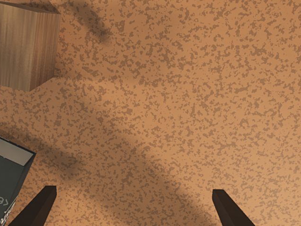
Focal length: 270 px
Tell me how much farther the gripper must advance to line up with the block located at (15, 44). 40 millimetres
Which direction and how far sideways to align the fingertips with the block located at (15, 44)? Left: 85 millimetres
